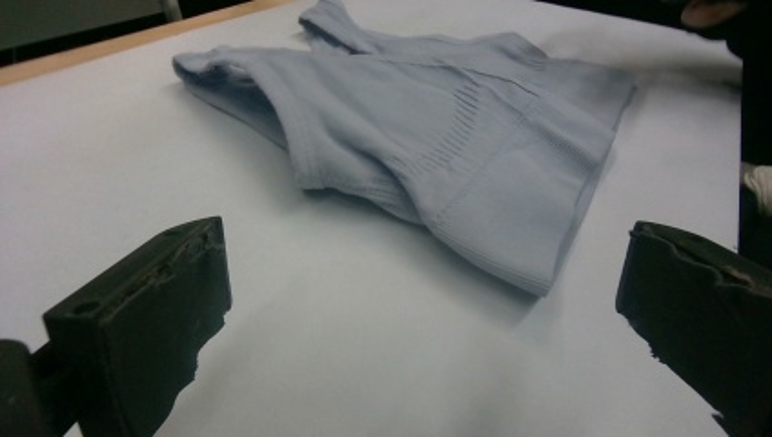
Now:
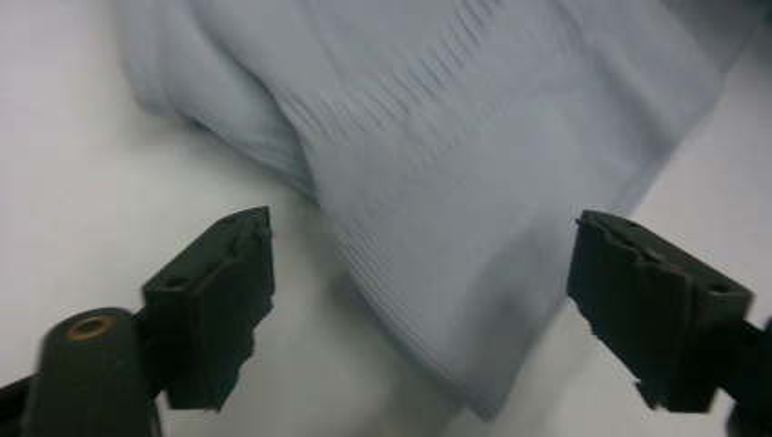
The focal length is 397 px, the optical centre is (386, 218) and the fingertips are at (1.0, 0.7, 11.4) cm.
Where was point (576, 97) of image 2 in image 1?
[534, 149]
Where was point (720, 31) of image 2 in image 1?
[602, 109]
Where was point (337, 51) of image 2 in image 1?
[400, 139]
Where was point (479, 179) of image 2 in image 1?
[497, 188]
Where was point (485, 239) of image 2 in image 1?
[512, 215]
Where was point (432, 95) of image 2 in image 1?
[456, 154]
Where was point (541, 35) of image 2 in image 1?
[503, 120]
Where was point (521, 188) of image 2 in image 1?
[522, 192]
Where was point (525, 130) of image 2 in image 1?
[512, 166]
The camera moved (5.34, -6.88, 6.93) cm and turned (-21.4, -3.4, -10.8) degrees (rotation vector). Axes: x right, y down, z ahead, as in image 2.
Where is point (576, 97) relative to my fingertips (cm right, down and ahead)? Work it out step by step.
Match in image 1: (534, 149)
Lens distortion: small
Without the rotation = (534, 149) rotated by (21.4, 3.4, 10.8) degrees = (612, 13)
Parallax in y = 13 - 97 = -84 px
Pixels from centre = 13 - 218 = -205 px
Depth = (focal length * move down - pixels from centre * move ahead) / parallax = (397 * (-6.88) - (-205) * 6.93) / (-84) = (-2731.36 - (-1420.65)) / (-84) = -1310.71 / (-84) = 15.6 cm
Right of the camera = (x - centre x) * depth / focal length = (576 - 386) * 15.6 / 397 = 7.5 cm
Down from the camera = (y - centre y) * depth / focal length = (97 - 218) * 15.6 / 397 = -4.8 cm
From the fingertips = (right, down, depth) - fingertips = (7.5, -4.8, 15.6) - (1.0, 0.7, 11.4) = (6.5, -5.5, 4.2) cm
Between the fingers? no
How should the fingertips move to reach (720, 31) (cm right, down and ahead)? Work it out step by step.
Match in image 1: (602, 109)
Lens distortion: small
Without the rotation = (602, 109) rotated by (21.4, 3.4, 10.8) degrees = (713, -26)
Parallax in y = -26 - 31 = -57 px
Pixels from centre = -26 - 218 = -244 px
Depth = (focal length * move down - pixels from centre * move ahead) / parallax = (397 * (-6.88) - (-244) * 6.93) / (-57) = (-2731.36 - (-1690.92)) / (-57) = -1040.44 / (-57) = 18.3 cm
Right of the camera ~ 15.6 cm
Down from the camera ~ -8.7 cm
From the fingertips = (right, down, depth) - fingertips = (15.6, -8.7, 18.3) - (1.0, 0.7, 11.4) = (14.6, -9.4, 6.9) cm
Between the fingers? no
